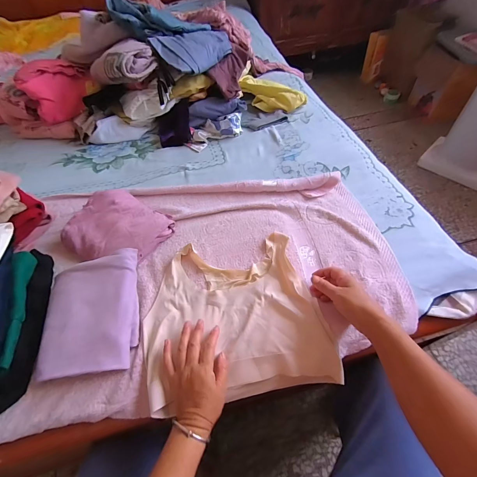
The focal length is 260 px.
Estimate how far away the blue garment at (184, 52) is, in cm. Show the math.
Endpoints: (157, 54), (231, 45)
Real span ~ 24.5 cm
Span in the image = sqrt((231 - 157)**2 + (54 - 45)**2) = 75 px
Distance from the camera = focal length * real span / span in the image = 260 * 24.5 / 75 = 84.9 cm
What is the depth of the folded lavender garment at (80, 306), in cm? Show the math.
Endpoints: (135, 249), (36, 381)
Real span ~ 30.1 cm
Span in the image = sqrt((135 - 36)**2 + (381 - 249)**2) = 165 px
Distance from the camera = focal length * real span / span in the image = 260 * 30.1 / 165 = 47.4 cm
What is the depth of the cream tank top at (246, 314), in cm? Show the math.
Endpoints: (144, 361), (328, 325)
Real span ~ 35.0 cm
Span in the image = sqrt((328 - 144)**2 + (361 - 325)**2) = 187 px
Distance from the camera = focal length * real span / span in the image = 260 * 35.0 / 187 = 48.7 cm
